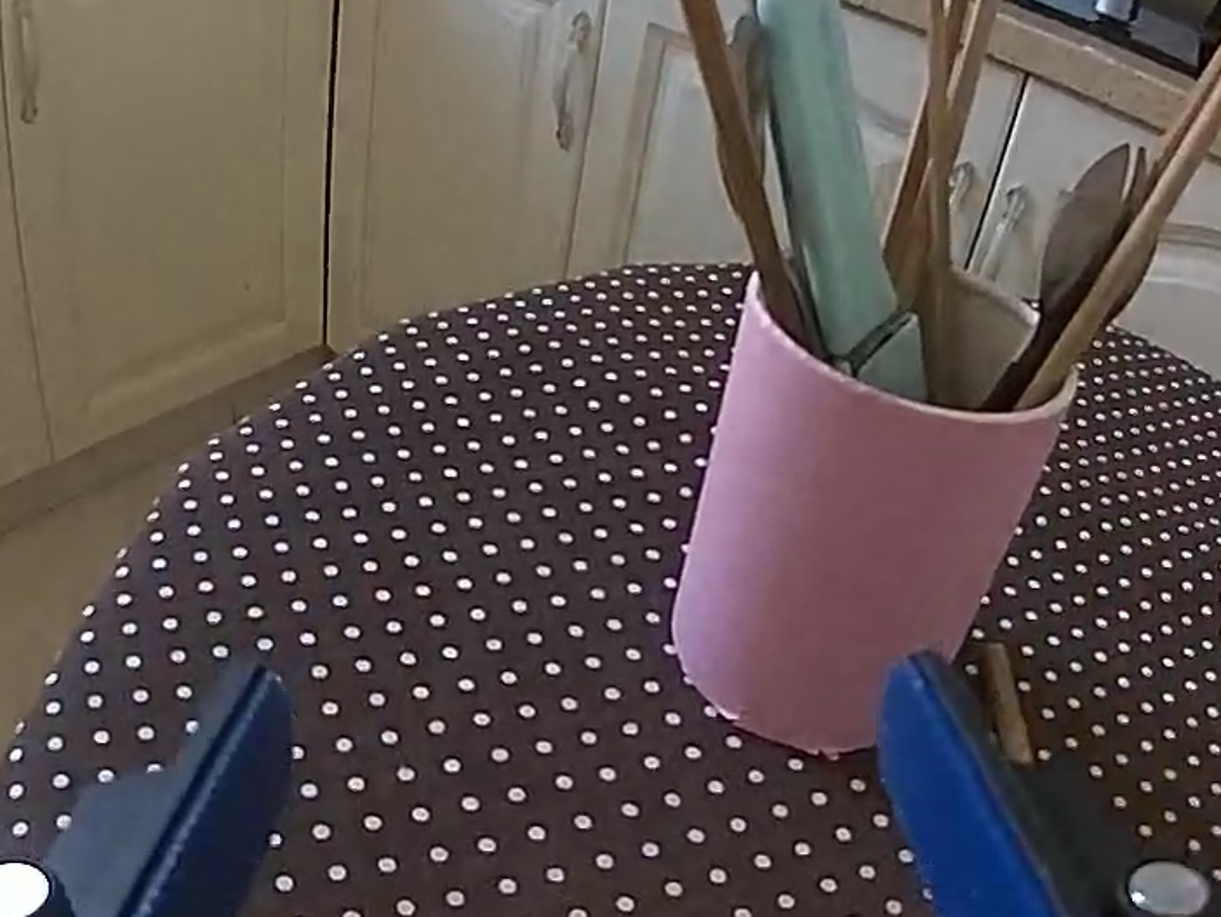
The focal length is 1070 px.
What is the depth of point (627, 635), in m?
0.296
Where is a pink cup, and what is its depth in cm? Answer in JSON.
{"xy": [856, 515], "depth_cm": 23.0}
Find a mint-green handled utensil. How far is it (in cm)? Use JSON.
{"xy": [799, 6], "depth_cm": 22.4}
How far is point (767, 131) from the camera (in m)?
0.236
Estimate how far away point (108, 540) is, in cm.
121.8
